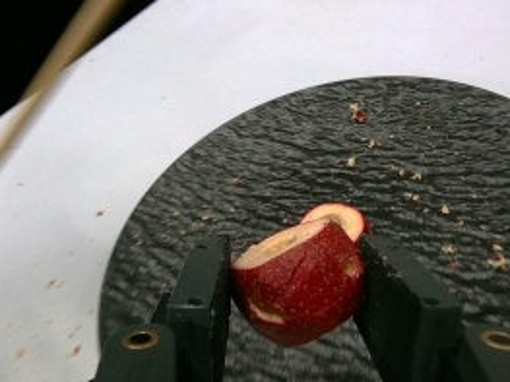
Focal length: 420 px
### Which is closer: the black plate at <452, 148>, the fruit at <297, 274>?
the fruit

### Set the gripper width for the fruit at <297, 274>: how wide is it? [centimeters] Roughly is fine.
3 centimeters

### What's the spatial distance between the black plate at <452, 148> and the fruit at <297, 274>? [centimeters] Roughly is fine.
14 centimeters

